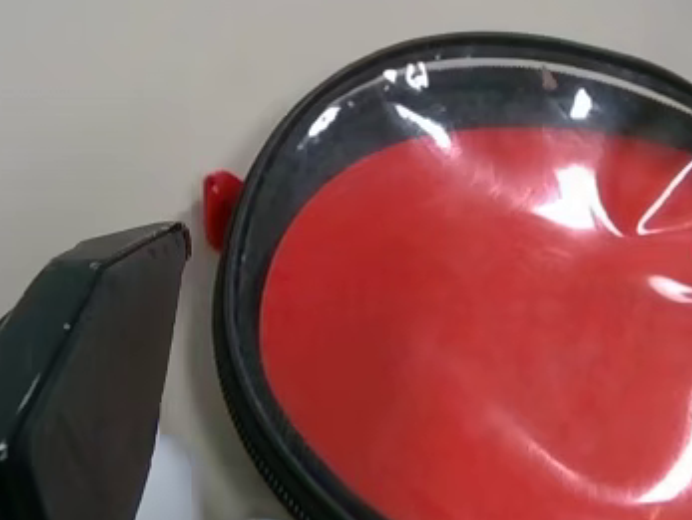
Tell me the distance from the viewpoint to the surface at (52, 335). 7.0 centimeters
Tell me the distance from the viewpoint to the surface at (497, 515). 18.6 centimeters
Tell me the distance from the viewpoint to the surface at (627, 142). 24.3 centimeters
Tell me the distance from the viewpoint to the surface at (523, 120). 24.4 centimeters
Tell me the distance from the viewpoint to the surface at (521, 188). 23.5 centimeters
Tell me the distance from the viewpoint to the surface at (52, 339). 6.9 centimeters
